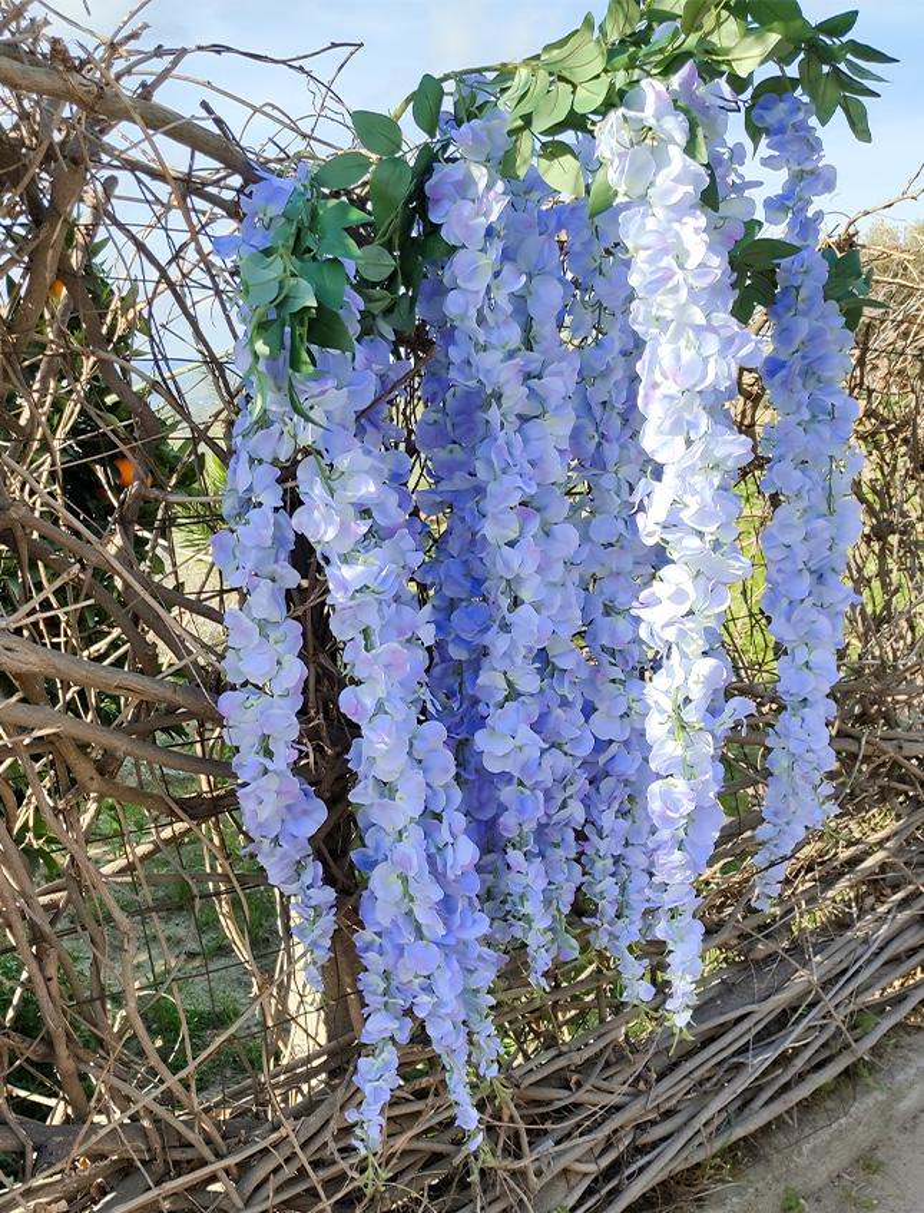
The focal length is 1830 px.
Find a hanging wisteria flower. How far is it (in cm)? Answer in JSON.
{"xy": [684, 491], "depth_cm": 188.9}
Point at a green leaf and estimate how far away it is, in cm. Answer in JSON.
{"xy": [388, 188], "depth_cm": 188.9}
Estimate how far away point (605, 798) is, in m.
2.17
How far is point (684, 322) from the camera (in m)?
1.86
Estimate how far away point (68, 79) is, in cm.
187.8
